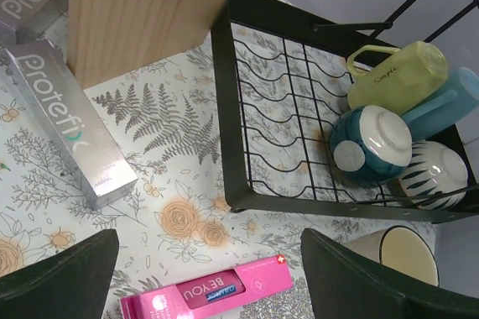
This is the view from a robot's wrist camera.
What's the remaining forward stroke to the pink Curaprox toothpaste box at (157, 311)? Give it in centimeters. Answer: Estimated 2.2 centimeters.
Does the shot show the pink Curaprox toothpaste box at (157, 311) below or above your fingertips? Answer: In the shot, the pink Curaprox toothpaste box at (157, 311) is below the fingertips.
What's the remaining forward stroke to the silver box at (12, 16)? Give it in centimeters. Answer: Estimated 25.3 centimeters.
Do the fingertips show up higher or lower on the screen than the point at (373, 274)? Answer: In the shot, the fingertips appear higher than the point at (373, 274).
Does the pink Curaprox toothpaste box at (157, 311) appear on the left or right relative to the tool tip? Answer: Going by the photo, left.
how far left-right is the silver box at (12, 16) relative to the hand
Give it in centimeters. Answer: Should be 19.2 centimeters to the left.
